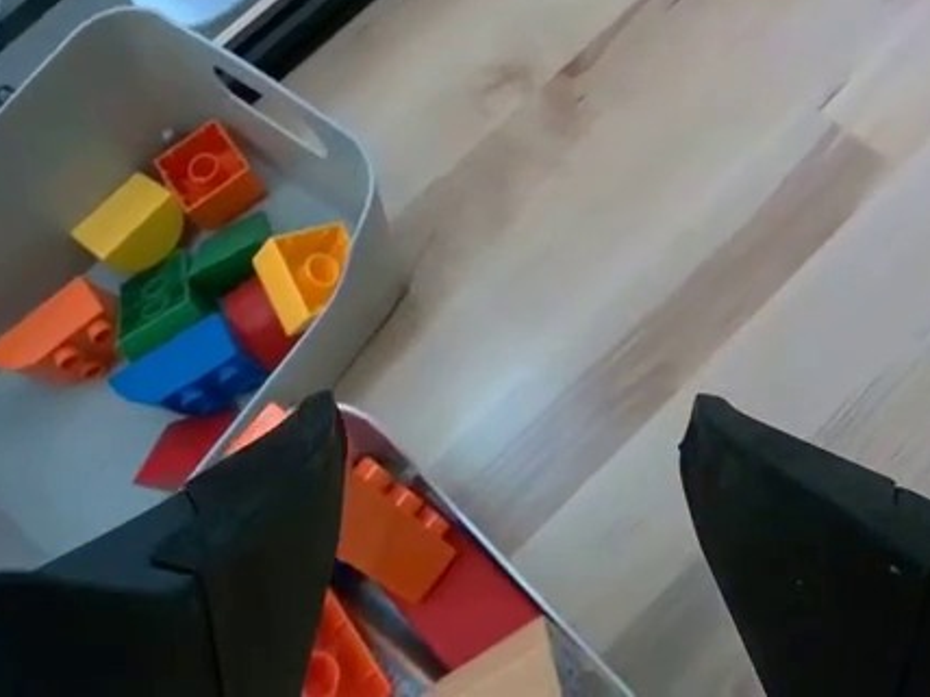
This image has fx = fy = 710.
With respect to the gripper, is the blocks at pixel (183,300) located on the left or on the right? Reply in plain English.

Left, judging by the image.

So how far away from us is the blocks at pixel (183,300) in this picture? Roughly is fine. Reply in plain English.

Close to 0.26 m.

